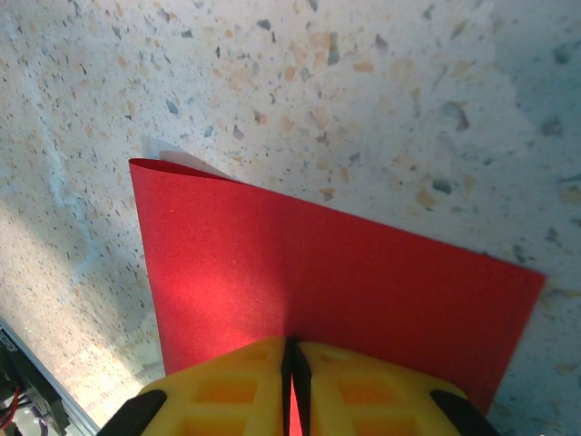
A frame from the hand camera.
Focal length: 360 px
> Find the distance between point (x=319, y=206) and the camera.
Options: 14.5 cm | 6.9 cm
6.9 cm
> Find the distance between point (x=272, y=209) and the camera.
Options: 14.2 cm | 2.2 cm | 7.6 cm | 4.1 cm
7.6 cm
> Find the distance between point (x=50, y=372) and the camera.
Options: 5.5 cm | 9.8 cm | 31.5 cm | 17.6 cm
31.5 cm
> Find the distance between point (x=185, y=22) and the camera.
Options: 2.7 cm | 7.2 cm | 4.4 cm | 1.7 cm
7.2 cm
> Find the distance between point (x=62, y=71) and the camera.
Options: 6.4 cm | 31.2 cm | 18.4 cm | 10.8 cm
10.8 cm
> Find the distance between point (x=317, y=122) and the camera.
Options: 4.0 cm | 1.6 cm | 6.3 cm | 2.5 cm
6.3 cm
